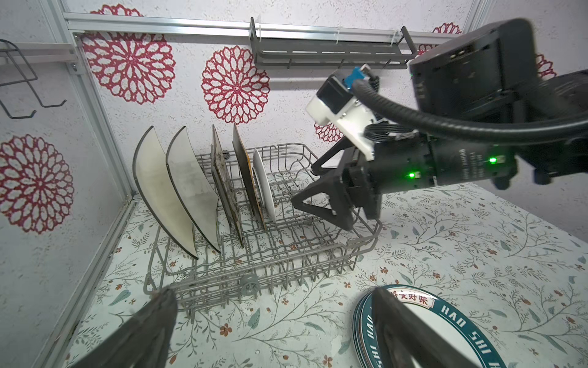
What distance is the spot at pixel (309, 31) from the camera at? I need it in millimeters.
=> 587 mm
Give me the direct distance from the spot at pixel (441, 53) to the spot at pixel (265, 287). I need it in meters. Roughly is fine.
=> 0.40 m
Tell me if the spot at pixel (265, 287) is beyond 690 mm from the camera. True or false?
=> False
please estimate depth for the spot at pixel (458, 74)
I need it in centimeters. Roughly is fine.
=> 16 cm
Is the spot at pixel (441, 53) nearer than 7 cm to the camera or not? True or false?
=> False
